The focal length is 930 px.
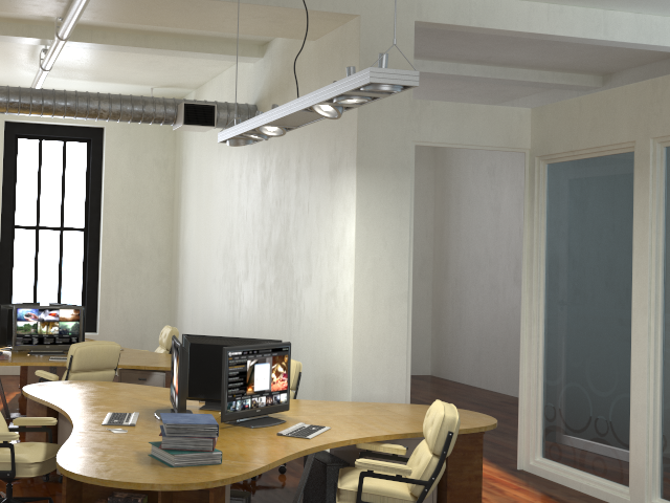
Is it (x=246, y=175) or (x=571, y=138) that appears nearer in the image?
(x=571, y=138)

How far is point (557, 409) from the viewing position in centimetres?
890

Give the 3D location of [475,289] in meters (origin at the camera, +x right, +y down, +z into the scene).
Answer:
(2.20, 0.60, 15.47)

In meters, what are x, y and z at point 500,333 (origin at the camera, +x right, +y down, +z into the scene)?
(2.47, 1.24, 14.81)

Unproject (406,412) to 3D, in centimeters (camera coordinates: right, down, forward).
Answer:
(54, 125, 748)

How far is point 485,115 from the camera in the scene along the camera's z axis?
9.04m

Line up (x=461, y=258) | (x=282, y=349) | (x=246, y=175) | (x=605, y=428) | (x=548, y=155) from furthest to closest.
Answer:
(x=461, y=258) → (x=246, y=175) → (x=548, y=155) → (x=605, y=428) → (x=282, y=349)

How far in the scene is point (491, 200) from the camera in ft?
49.6

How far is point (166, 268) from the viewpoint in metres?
14.8

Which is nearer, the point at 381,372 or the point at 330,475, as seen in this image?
the point at 330,475

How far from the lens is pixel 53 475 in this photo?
7688mm

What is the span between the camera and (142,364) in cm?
979

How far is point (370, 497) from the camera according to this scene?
19.1 ft

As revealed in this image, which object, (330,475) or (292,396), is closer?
(330,475)

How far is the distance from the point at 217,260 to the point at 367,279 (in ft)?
14.2

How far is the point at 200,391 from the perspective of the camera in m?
7.11

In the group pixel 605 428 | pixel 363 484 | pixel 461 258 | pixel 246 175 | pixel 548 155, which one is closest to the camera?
pixel 363 484

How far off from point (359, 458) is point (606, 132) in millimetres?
3673

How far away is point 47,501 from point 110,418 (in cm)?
110

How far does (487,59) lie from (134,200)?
595cm

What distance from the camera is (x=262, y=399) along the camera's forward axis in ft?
21.7

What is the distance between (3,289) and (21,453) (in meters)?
8.40

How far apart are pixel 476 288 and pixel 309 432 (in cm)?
948
